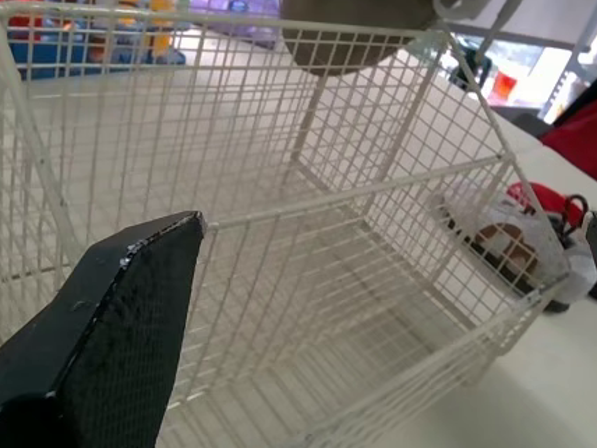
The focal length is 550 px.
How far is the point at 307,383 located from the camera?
11.84 inches

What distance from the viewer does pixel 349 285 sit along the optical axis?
37.0 centimetres

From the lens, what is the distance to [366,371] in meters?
0.319

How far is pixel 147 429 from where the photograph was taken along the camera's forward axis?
7.7 centimetres

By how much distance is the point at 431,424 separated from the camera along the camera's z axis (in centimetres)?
30.2

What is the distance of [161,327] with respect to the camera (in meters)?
0.082

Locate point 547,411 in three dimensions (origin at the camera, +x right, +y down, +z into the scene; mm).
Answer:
(153, 115, 334)

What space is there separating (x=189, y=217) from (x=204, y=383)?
0.201m

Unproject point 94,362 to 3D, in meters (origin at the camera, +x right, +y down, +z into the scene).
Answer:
(-0.022, 0.015, 0.064)

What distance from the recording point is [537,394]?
13.51 inches

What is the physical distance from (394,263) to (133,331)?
34.1 centimetres

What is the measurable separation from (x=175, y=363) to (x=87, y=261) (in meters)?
0.023

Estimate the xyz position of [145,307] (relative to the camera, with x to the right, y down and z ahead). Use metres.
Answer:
(-0.020, 0.011, 0.077)

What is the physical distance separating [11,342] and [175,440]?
209mm

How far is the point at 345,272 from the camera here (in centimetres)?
37.3

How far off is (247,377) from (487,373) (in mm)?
155

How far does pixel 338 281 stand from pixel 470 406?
11.1cm

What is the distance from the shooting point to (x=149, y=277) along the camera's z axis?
7.8 centimetres
